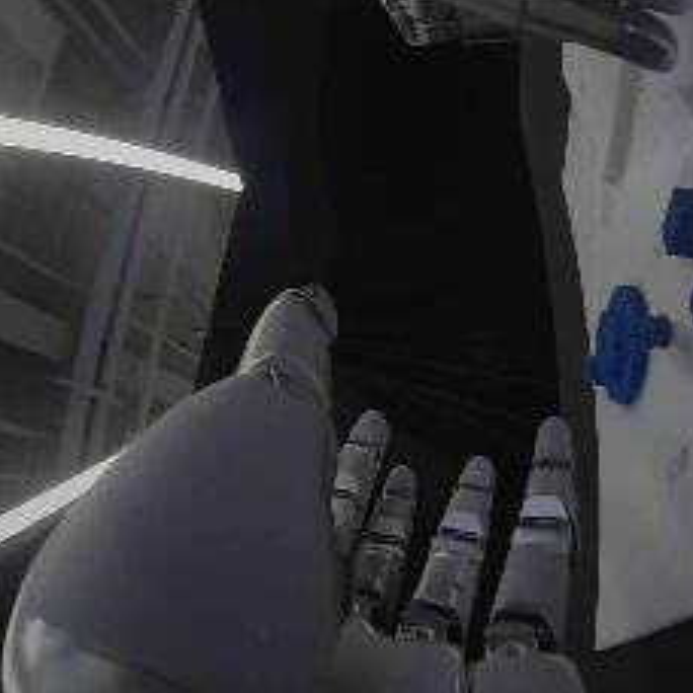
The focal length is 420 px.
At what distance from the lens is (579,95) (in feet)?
0.93

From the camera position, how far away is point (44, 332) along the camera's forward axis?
6.429ft

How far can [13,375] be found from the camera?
1848mm

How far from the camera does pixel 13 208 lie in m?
1.69

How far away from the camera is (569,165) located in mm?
361
